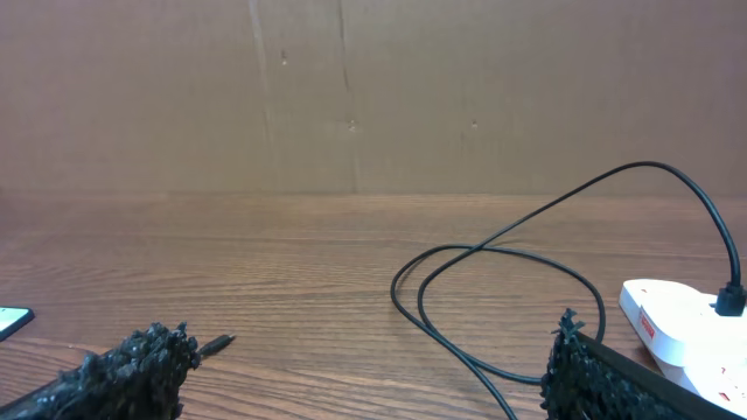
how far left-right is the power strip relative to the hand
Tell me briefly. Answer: Maybe 21.9 cm right.
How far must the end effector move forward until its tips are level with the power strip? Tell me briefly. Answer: Approx. 12.5 cm.
